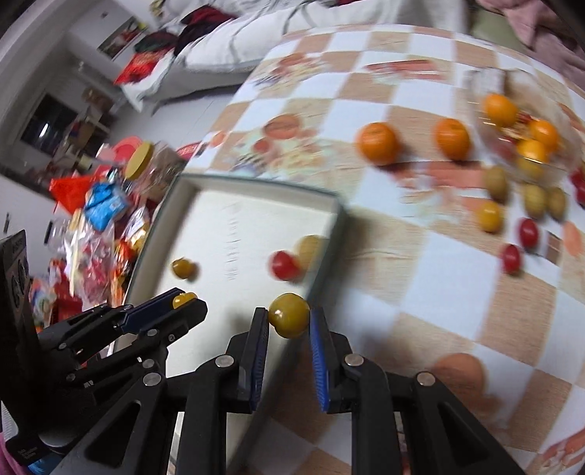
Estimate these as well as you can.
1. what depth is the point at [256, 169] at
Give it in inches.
10.1 in.
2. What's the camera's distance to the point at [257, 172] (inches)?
10.0 in.
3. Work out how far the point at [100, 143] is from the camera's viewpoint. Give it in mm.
3258 mm.
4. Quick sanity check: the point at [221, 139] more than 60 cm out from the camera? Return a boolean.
False
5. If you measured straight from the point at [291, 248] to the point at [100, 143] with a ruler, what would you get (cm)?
513.1 cm.
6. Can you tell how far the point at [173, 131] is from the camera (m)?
1.676 m.
